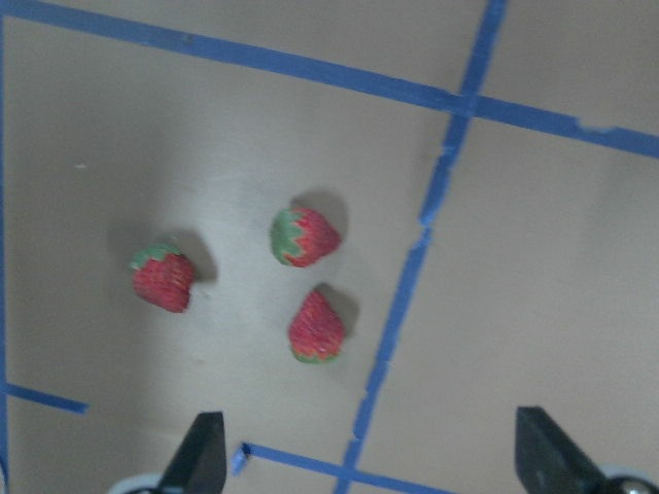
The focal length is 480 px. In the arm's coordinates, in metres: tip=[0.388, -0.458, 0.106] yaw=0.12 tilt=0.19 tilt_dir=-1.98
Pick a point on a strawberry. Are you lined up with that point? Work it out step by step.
Strawberry: at (163, 277)
Going straight down, the gripper lands at: (373, 299)
Gap right in the picture: about -0.107 m
Gap up in the picture: about 0.021 m
Picture right, in the arm's axes = (cos(yaw), sin(yaw)) = (cos(0.12), sin(0.12)) = (0.993, 0.120)
Picture up, in the arm's axes = (-sin(yaw), cos(yaw)) = (-0.120, 0.993)
Move = gap right * picture right + gap up * picture up = -0.107 * (0.993, 0.120) + 0.021 * (-0.120, 0.993) = (-0.109, 0.008) m
Goal = tip + move = (0.388, -0.458) + (-0.109, 0.008) = (0.279, -0.450) m
Length of the move = sqrt((-0.109)^2 + 0.008^2) = 0.109 m
Lined up (within 0.02 m)? 0.109 >= 0.02, so no
